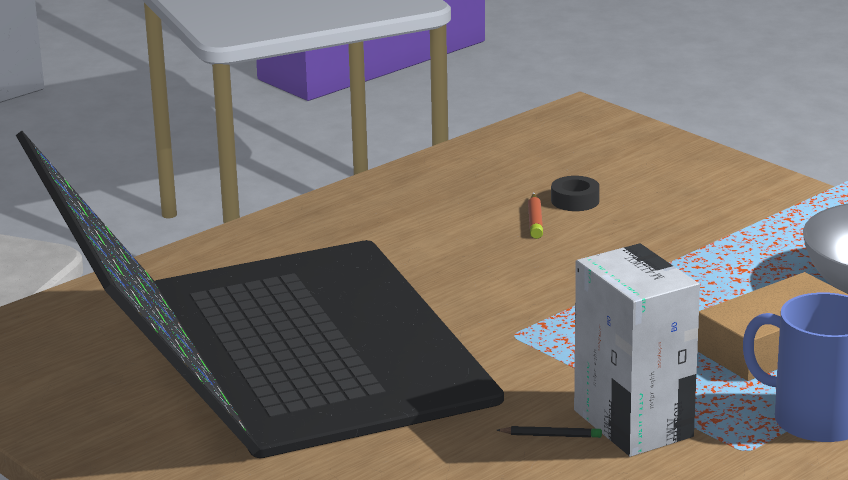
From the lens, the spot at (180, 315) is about 6.8 ft away.
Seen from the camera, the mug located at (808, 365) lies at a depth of 6.0 ft.
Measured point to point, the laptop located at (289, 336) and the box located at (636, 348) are 1.3 ft apart.
